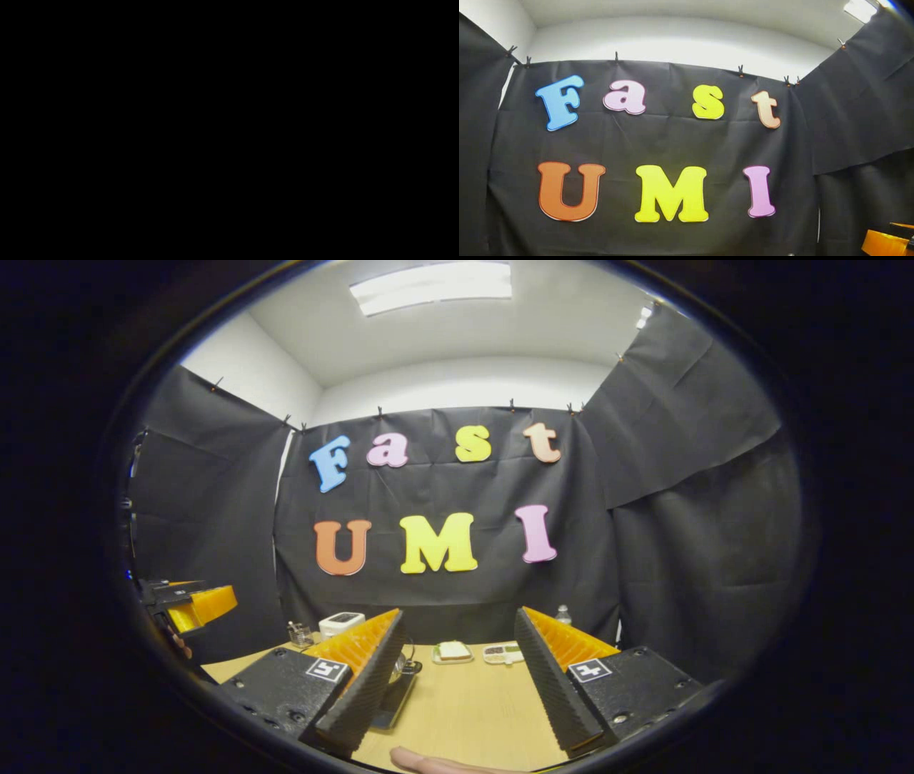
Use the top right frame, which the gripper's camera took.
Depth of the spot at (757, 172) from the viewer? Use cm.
112.5 centimetres
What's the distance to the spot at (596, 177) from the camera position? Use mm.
913 millimetres
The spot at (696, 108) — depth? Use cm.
124.2 centimetres
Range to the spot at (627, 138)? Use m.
1.059 metres
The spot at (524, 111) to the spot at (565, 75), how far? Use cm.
34.8 centimetres
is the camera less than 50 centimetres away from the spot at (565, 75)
no
